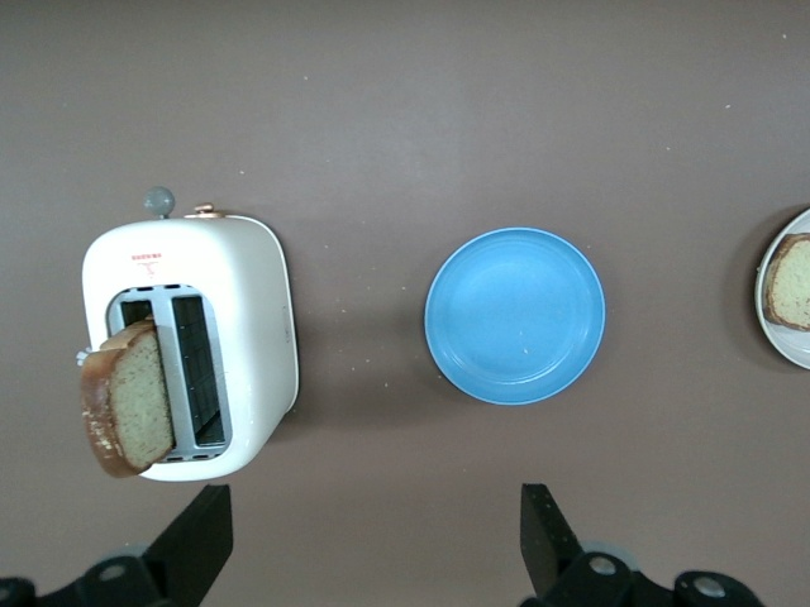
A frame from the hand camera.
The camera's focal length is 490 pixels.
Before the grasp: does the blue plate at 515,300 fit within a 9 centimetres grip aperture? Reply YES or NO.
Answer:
NO
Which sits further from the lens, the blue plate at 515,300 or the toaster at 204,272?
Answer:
the blue plate
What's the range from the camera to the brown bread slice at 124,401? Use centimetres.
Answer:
about 34.8 centimetres
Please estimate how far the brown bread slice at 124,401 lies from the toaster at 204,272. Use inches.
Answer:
about 4.4 inches
